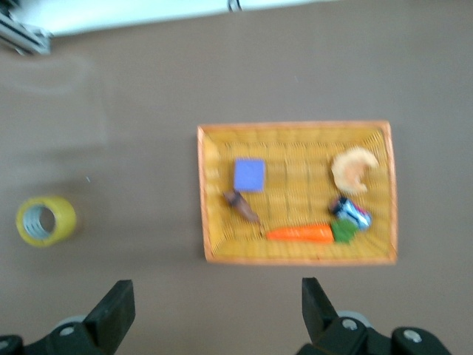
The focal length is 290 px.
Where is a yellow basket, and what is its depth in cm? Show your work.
Position in the image: (295, 255)
Opposite edges: (200, 195), (396, 192)
Apparent size = sqrt((396 - 200)**2 + (195 - 192)**2) = 196 px
True size ~ 39.9 cm
Depth = focal length * true size / apparent size = 290 * 39.9 / 196 = 59.0 cm
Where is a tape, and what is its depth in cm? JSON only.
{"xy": [45, 220], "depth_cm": 68.3}
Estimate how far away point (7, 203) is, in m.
0.689
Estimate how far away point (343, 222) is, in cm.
60.0
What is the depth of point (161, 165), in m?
0.664
